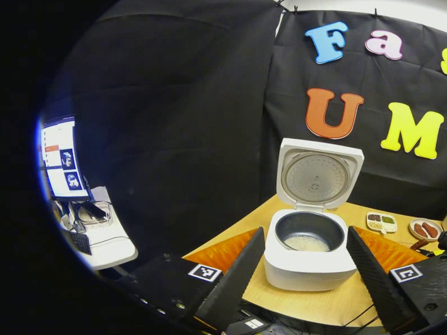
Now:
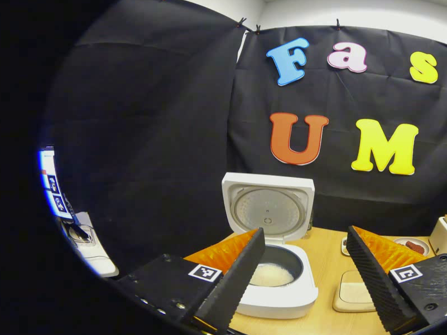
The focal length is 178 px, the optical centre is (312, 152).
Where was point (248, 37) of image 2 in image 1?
[285, 16]
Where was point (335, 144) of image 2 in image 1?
[367, 123]
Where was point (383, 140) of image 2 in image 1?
[412, 123]
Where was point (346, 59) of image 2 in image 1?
[383, 46]
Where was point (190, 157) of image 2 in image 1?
[226, 127]
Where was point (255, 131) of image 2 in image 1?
[291, 104]
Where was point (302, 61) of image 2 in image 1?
[341, 43]
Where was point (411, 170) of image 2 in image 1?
[433, 155]
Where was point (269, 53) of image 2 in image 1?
[308, 33]
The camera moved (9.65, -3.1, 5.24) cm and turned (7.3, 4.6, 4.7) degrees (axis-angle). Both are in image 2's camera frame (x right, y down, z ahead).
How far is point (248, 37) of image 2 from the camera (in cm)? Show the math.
Same point in image 1: (285, 16)
Lens distortion: too large to triangulate
Depth ≈ 90.8 cm
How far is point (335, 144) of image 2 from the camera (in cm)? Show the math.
Same point in image 1: (367, 123)
Lens distortion: too large to triangulate
Depth ≈ 88.5 cm
